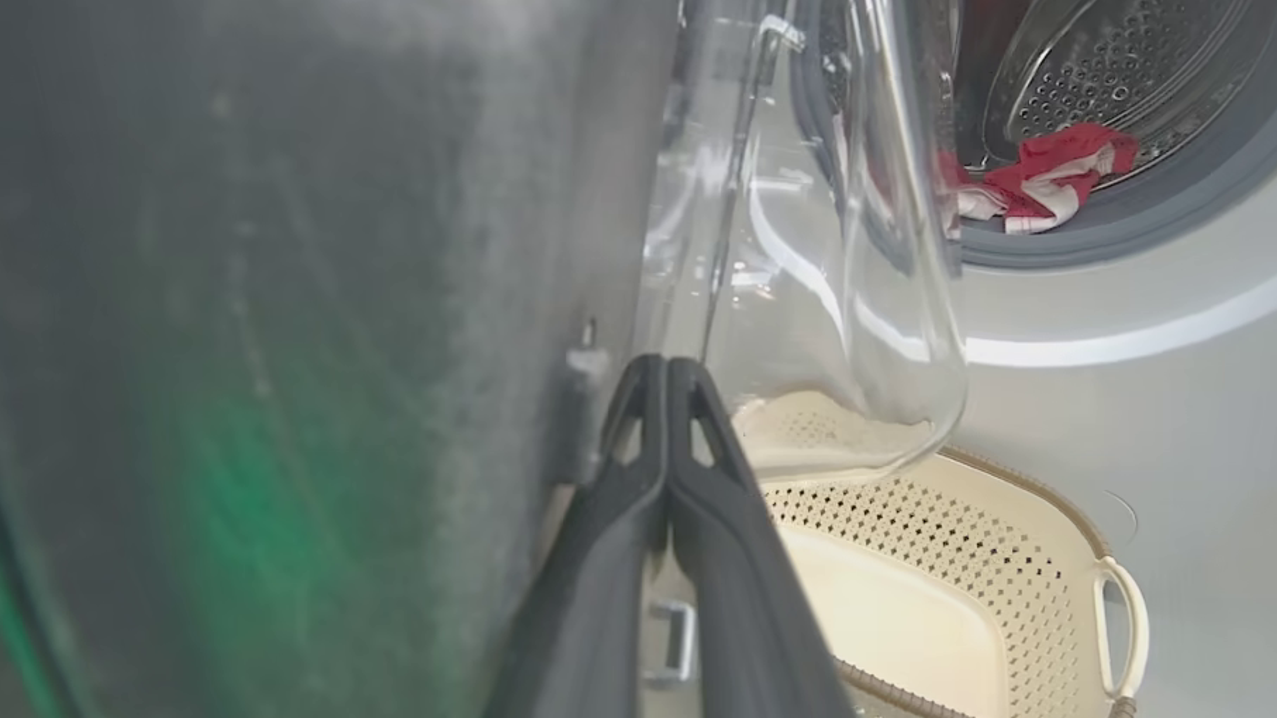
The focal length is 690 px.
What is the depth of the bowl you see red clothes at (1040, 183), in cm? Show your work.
Actual size ≈ 6.4 cm
Endpoints: (1031, 139), (1049, 228)
Size in the image = √((1049 − 1031)² + (228 − 139)²) = 91 px
Depth = focal length × actual size / size in the image = 690 × 6.4 / 91 = 48.5 cm
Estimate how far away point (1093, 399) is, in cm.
48.7
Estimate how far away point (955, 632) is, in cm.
51.7
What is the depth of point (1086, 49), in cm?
41.8
